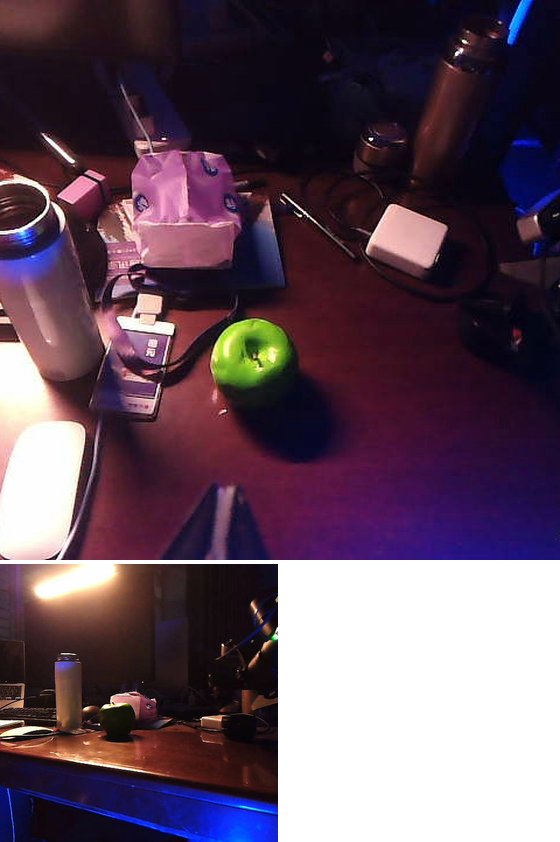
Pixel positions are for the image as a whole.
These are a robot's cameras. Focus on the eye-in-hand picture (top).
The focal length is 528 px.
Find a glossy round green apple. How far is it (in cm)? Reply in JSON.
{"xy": [255, 358], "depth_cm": 47.2}
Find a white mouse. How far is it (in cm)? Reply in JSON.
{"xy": [38, 488], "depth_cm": 43.6}
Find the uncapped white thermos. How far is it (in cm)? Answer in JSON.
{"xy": [34, 281], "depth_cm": 39.7}
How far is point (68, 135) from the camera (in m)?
0.75
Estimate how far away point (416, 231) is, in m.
0.64
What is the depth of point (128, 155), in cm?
73.8
